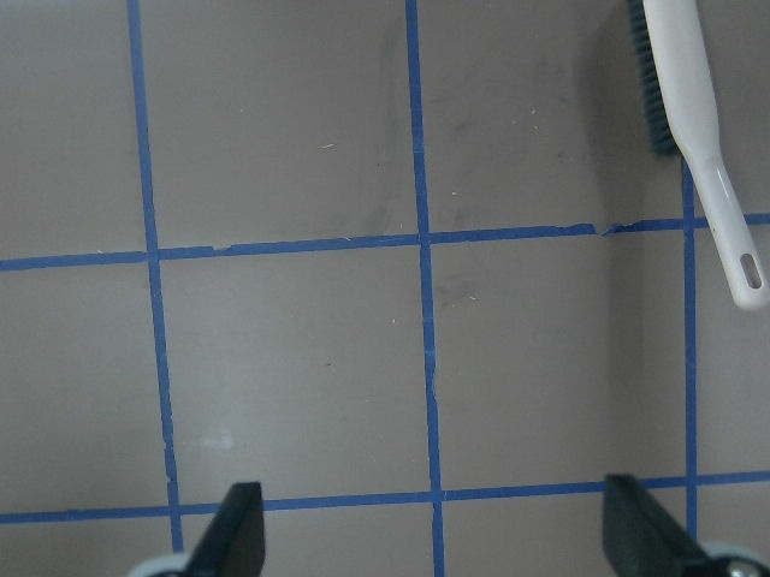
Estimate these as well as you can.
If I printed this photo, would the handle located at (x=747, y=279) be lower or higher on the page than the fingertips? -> higher
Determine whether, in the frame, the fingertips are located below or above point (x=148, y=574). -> above
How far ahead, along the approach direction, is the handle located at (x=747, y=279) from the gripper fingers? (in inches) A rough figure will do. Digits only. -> 10
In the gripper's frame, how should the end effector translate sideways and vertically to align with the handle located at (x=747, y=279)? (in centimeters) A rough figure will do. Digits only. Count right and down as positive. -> +26, -4
